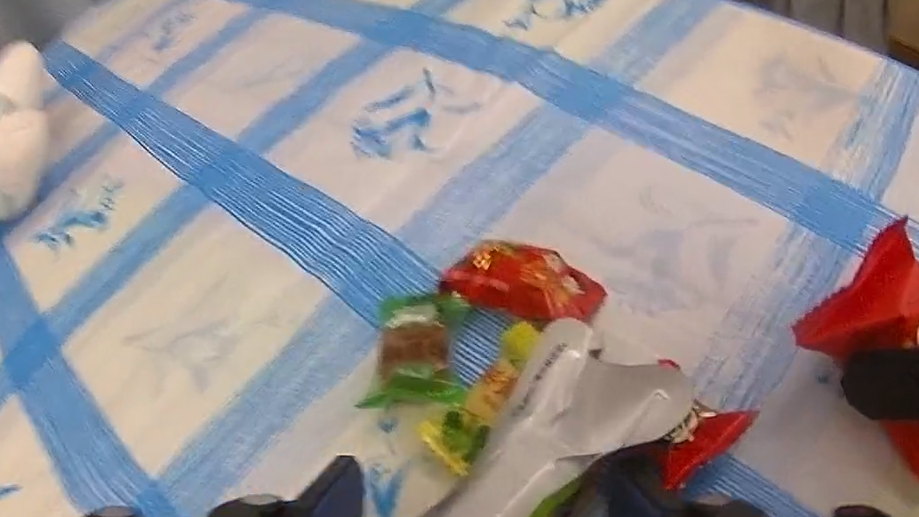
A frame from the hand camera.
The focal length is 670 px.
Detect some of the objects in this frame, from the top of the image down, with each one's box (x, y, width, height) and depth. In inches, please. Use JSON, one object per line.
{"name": "green wrapped candy", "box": [359, 294, 109, 114], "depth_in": 7.4}
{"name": "yellow wrapped candy", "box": [419, 322, 121, 154], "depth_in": 7.0}

